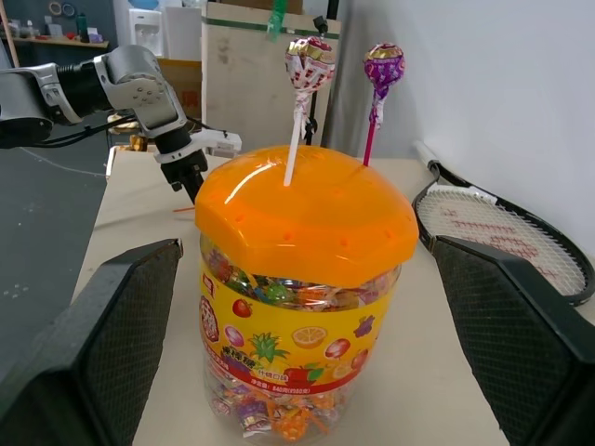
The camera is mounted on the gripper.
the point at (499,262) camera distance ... 75 mm.
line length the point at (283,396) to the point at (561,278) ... 511 mm.
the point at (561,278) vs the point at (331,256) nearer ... The point at (331,256).
